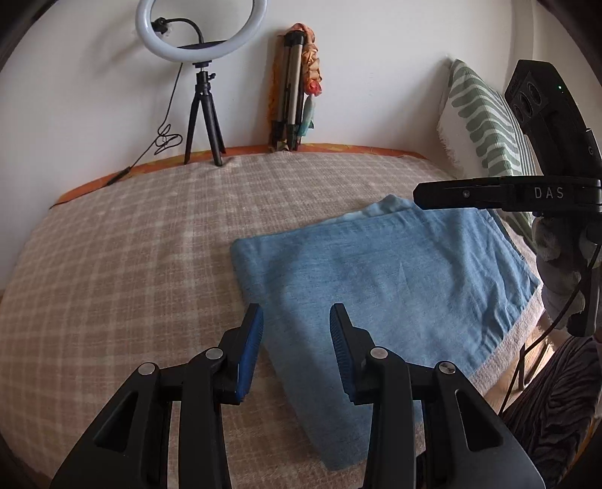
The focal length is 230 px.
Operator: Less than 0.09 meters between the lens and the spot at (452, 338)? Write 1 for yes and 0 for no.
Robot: 0
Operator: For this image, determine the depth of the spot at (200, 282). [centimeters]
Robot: ~22.4 centimeters
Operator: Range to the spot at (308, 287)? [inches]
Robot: ~8.7 inches
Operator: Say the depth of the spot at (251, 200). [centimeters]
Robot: ~32.4 centimeters
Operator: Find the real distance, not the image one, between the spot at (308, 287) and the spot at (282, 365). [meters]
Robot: ~0.080 meters
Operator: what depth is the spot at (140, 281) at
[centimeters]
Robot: ~20.8 centimeters
